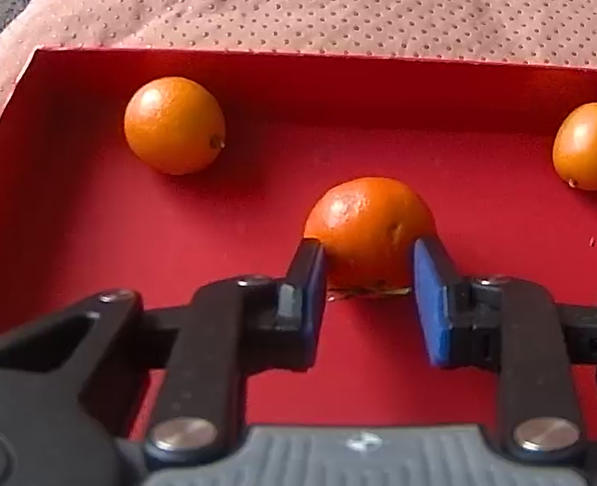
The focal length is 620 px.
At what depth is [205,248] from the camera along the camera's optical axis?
20.5 cm

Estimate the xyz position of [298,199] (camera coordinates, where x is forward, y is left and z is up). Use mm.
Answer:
(214, 0, 15)

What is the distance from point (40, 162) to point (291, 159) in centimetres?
9.5

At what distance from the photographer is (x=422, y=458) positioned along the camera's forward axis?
0.063m

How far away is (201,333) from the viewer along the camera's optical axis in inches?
3.65

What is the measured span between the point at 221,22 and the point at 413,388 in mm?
172

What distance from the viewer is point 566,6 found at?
0.264 m

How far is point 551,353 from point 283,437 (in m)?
0.039

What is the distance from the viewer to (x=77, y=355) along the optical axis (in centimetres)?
8.3

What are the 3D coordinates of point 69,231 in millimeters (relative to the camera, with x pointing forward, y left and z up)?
(208, 80, 1)

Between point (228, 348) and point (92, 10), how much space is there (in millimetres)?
231

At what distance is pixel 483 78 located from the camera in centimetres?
21.0

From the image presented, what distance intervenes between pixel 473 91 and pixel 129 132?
0.123 meters

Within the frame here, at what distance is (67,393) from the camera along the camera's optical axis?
0.073 m

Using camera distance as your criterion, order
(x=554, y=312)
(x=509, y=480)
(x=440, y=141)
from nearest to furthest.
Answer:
(x=509, y=480) → (x=554, y=312) → (x=440, y=141)

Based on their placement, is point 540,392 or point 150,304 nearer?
point 540,392

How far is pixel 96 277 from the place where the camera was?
0.200 metres

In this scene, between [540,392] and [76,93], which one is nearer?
[540,392]

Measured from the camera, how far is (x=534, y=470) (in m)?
0.060

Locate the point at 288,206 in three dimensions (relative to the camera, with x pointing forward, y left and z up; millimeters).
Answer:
(213, 3, 13)

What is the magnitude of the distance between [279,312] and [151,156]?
0.110 m

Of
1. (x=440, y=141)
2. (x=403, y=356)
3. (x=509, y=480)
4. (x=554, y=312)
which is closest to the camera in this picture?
(x=509, y=480)

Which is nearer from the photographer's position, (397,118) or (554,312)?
(554,312)
